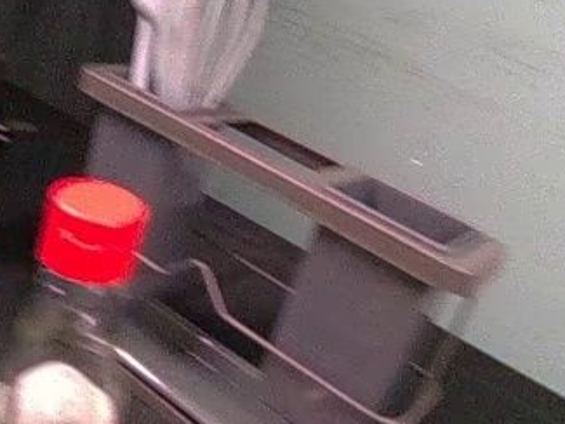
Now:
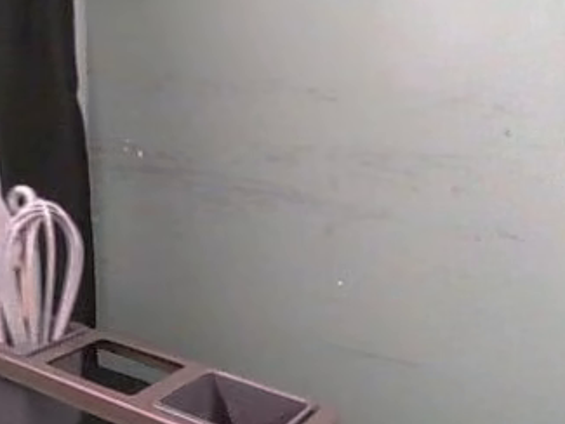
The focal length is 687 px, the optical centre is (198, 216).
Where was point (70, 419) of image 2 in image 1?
[195, 197]
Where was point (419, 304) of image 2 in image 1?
[492, 203]
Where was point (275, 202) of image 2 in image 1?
[376, 64]
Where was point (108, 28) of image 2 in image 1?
out of view
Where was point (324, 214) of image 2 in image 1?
[424, 88]
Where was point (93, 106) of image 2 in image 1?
out of view
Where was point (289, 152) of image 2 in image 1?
[408, 14]
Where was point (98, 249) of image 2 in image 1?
hidden
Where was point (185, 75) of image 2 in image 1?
out of view
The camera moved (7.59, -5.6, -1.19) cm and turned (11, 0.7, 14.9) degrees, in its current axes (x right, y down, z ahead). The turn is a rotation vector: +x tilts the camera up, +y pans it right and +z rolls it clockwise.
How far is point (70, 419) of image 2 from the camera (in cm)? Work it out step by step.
In image 1: (195, 197)
Lens distortion: small
With the camera's turn undone = (195, 197) rotated by (-11, -0.7, -14.9) degrees = (199, 331)
Shift in x = 199 − 70 = 129 px
Pixels from centre = 199 − 198 = 1 px
Depth = (focal length × move right − pixels from centre × move ahead) ÷ shift = (687 × 7.59 − 1 × (-1.19)) ÷ 129 = (5214.33 − (-1.19)) ÷ 129 = 5215.52 ÷ 129 = 40.4 cm
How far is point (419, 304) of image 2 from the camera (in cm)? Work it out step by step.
In image 1: (492, 203)
Lens distortion: small
With the camera's turn undone = (492, 203) rotated by (-11, -0.7, -14.9) degrees = (487, 260)
Shift in x = 487 − 419 = 68 px
Pixels from centre = 487 − 198 = 289 px
Depth = (focal length × move right − pixels from centre × move ahead) ÷ shift = (687 × 7.59 − 289 × (-1.19)) ÷ 68 = (5214.33 − (-343.91)) ÷ 68 = 5558.24 ÷ 68 = 81.7 cm
